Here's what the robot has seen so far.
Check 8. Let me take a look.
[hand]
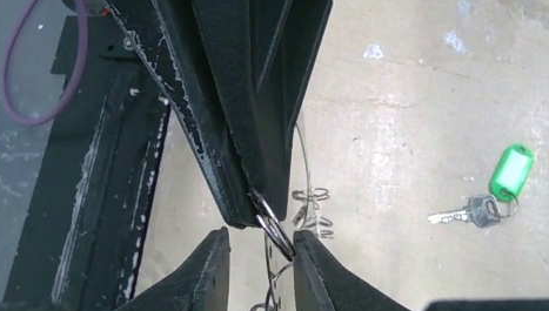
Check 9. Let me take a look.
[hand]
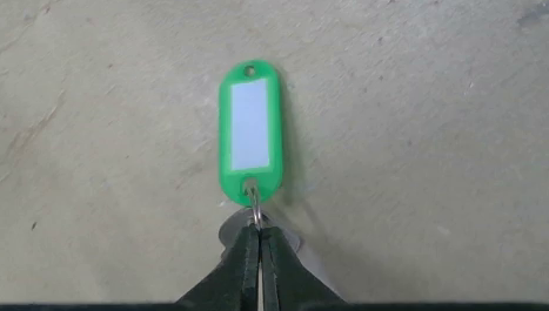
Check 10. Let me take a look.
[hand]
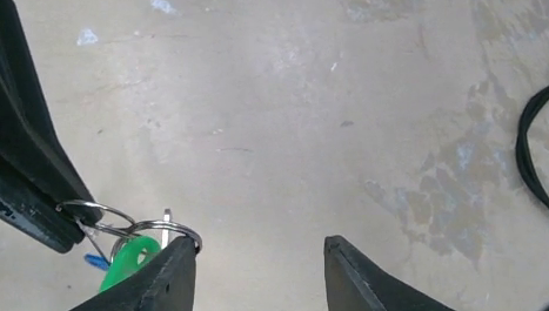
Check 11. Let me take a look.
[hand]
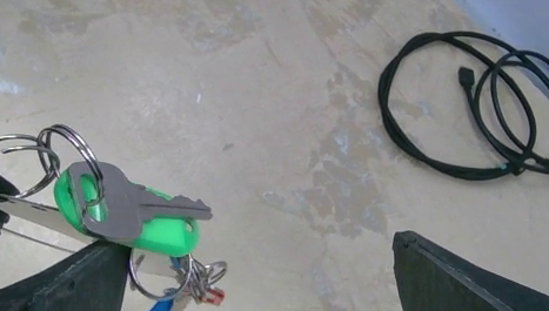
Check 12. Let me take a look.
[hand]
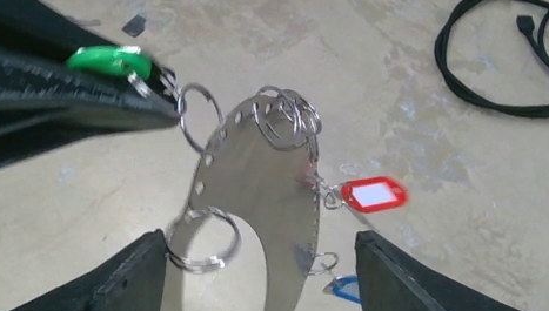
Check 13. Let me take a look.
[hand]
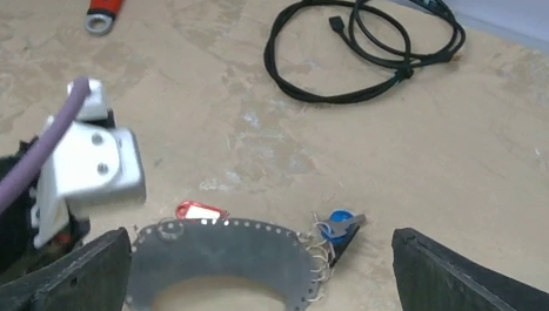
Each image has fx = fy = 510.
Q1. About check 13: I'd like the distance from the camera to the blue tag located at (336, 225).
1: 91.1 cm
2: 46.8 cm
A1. 2

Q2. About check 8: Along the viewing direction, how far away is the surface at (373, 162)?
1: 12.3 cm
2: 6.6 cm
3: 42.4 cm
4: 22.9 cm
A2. 3

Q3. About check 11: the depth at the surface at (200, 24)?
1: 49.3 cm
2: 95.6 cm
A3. 1

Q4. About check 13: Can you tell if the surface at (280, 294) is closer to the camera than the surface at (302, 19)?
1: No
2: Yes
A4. 2

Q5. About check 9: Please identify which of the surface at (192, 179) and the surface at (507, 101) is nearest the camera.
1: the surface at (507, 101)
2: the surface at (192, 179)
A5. 1

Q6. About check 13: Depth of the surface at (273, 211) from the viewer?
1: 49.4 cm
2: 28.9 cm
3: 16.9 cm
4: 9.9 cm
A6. 1

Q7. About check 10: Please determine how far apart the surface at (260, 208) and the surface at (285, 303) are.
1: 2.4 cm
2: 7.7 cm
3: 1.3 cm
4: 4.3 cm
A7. 2

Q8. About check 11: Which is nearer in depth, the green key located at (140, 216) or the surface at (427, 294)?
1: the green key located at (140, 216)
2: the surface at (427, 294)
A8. 2

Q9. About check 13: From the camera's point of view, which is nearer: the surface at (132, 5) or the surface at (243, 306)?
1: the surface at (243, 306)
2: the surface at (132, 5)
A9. 1

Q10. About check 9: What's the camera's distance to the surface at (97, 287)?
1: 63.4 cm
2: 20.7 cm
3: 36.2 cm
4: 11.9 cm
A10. 2

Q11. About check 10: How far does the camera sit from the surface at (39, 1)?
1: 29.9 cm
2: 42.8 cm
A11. 2

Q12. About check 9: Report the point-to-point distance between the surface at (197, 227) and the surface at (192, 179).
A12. 1.7 cm

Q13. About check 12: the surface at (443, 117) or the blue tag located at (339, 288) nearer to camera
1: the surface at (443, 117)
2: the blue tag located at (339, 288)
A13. 2

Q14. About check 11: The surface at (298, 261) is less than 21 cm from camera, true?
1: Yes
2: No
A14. 2

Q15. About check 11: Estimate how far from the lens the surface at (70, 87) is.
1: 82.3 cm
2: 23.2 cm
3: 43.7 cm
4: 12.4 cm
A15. 3

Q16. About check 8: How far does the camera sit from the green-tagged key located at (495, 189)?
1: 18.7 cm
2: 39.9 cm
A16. 2

